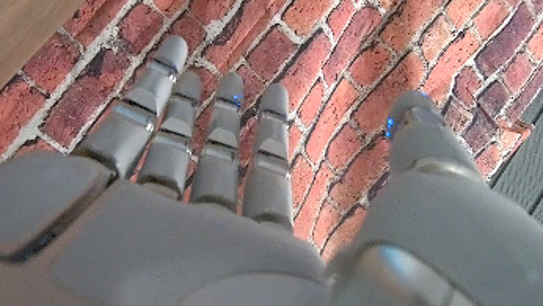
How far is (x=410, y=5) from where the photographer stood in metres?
0.734

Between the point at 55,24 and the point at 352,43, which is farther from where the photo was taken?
the point at 352,43

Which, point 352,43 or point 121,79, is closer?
point 121,79

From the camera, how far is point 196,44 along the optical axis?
0.613 m

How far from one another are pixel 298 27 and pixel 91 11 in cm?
36.8

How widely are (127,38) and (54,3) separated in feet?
0.535

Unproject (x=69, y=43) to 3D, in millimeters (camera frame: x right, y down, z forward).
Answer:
(-347, -174, 559)

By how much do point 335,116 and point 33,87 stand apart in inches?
22.48

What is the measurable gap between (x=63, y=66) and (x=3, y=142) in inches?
5.77

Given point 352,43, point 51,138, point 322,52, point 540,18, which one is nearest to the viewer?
point 51,138

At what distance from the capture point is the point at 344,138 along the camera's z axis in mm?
774

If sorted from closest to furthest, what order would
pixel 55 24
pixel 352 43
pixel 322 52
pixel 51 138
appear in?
pixel 55 24 < pixel 51 138 < pixel 322 52 < pixel 352 43

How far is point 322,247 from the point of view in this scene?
80.9 cm

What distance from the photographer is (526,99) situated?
858 millimetres

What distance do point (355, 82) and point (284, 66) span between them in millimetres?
194

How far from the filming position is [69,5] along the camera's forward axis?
492 mm

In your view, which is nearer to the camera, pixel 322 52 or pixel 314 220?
pixel 322 52

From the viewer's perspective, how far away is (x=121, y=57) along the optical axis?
1.969ft

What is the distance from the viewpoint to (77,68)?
0.571 m

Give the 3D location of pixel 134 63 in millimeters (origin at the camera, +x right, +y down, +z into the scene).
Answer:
(-253, -152, 611)

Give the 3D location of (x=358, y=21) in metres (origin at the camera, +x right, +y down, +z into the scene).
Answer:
(0.179, -0.256, 0.730)

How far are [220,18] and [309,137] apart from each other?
0.915 ft

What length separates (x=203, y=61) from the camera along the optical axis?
62.0 centimetres
